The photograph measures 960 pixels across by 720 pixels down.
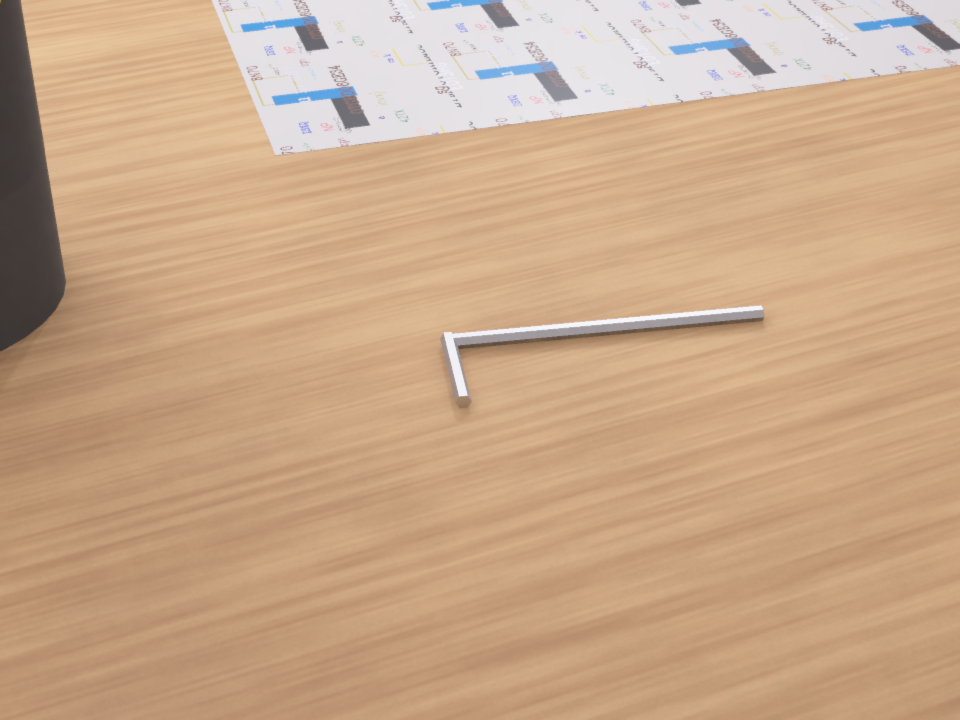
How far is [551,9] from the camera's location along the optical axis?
2.212 ft

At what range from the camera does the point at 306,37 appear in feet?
2.15

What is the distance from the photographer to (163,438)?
433 millimetres

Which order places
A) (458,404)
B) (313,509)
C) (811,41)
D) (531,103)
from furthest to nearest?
(811,41) → (531,103) → (458,404) → (313,509)

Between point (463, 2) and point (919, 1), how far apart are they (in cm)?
16.9

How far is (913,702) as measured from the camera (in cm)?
34.8

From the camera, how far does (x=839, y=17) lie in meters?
0.66

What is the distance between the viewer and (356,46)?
0.65 m

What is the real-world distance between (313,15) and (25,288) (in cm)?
23.8

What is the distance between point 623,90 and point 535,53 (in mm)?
45

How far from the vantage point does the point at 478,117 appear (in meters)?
0.59

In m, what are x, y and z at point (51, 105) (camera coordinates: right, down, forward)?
(-0.144, -0.085, 0.609)

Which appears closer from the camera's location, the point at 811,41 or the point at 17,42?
the point at 17,42

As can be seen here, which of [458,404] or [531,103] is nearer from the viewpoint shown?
[458,404]

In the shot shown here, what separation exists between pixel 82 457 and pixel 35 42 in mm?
278

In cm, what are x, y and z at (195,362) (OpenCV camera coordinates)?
(-7.3, 0.1, 46.3)

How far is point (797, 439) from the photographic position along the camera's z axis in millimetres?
426

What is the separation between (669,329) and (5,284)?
0.17 metres

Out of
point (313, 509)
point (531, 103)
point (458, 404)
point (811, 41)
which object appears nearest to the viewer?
point (313, 509)

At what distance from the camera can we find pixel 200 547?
1.299 ft

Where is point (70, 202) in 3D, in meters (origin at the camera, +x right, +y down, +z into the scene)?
(-0.123, -0.047, 0.545)

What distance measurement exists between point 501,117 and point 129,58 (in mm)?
144

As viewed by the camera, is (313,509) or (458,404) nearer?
(313,509)
